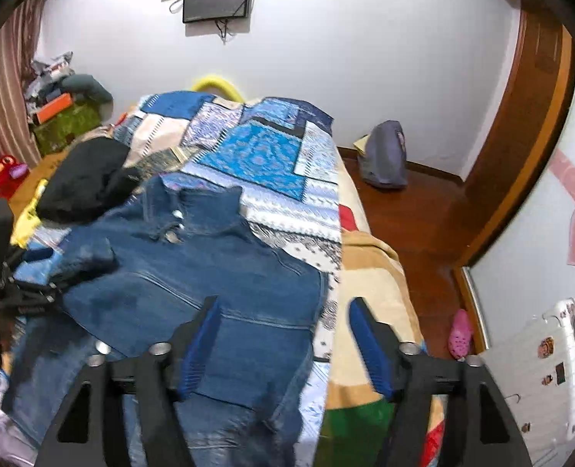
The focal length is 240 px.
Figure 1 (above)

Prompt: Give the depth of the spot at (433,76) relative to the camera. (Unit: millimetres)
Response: Approximately 1100 mm

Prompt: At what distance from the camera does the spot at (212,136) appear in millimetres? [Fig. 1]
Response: Approximately 603 mm

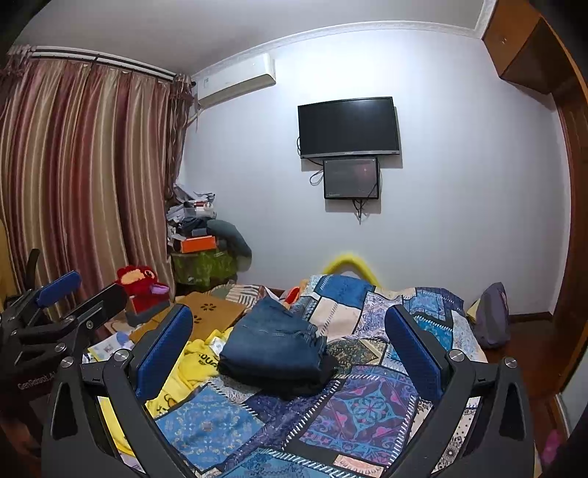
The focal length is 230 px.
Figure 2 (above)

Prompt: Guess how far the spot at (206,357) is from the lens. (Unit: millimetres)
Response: Approximately 557 mm

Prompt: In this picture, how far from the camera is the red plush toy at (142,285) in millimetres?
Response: Approximately 1048 mm

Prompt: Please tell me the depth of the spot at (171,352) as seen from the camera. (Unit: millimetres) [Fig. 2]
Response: Approximately 90 mm

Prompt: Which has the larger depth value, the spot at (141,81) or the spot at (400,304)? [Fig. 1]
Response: The spot at (141,81)

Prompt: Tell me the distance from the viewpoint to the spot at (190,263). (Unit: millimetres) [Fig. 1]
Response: Approximately 315 mm

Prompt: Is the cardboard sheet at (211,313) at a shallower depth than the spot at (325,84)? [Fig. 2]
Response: Yep

